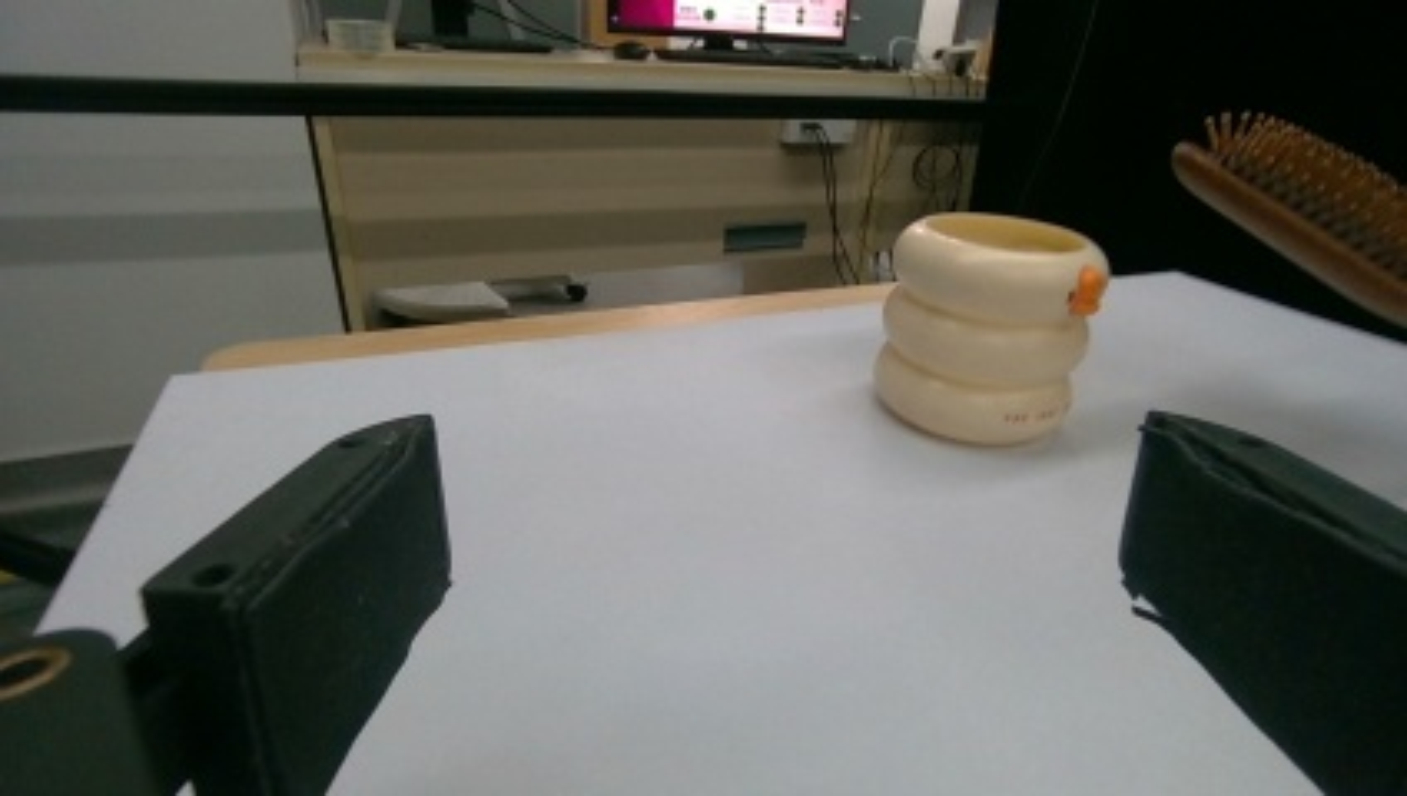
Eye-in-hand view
Because of the cup, which side of the frame is the risky lane, left or right?
Right.

Scanning this image right to left, as in Arabic, would you reach the cup after or before the centre?
Before.

